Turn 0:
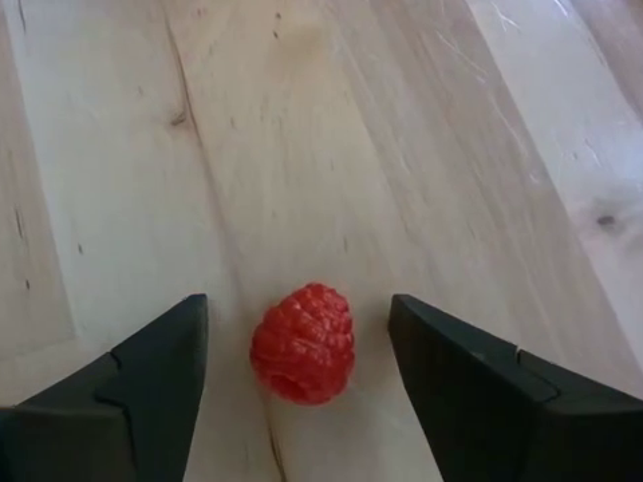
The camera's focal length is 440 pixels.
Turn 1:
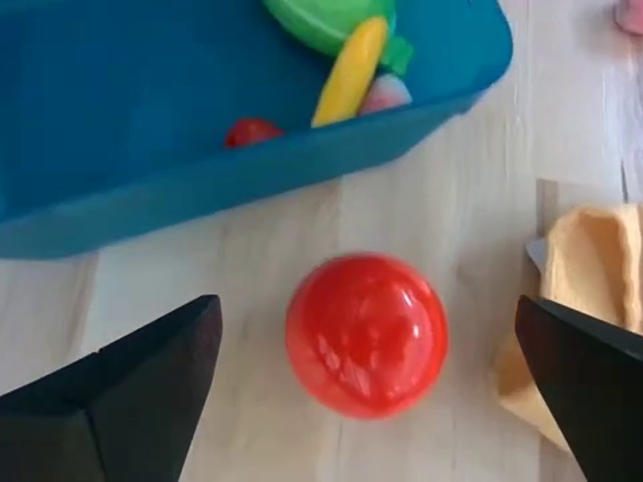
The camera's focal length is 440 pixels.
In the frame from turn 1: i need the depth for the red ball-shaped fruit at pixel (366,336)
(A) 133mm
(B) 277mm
(A) 133mm
